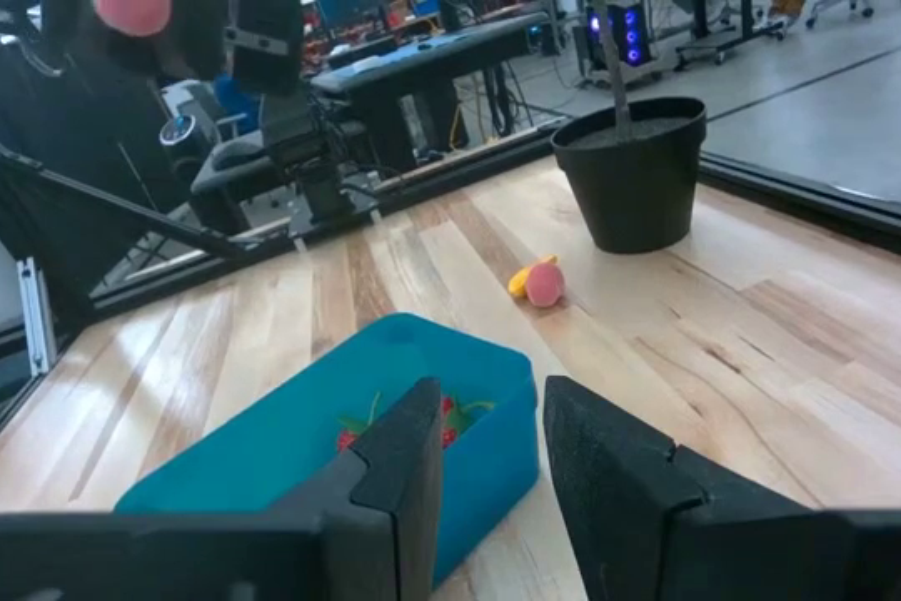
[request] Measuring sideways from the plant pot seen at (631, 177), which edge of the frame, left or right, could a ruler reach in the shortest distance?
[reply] right
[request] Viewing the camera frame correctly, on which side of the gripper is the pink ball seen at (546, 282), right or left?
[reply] right
